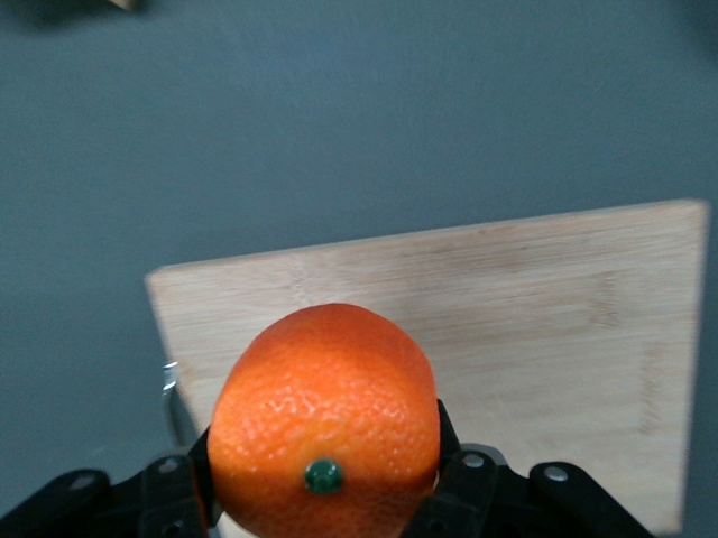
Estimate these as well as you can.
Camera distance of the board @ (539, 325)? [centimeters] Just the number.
26.7
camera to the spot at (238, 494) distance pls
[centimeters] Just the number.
10.7
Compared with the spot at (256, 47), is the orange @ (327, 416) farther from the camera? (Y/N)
N
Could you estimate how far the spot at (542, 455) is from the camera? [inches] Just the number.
11.6
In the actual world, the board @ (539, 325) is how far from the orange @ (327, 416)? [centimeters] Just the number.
20.2
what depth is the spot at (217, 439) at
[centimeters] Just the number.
11.1
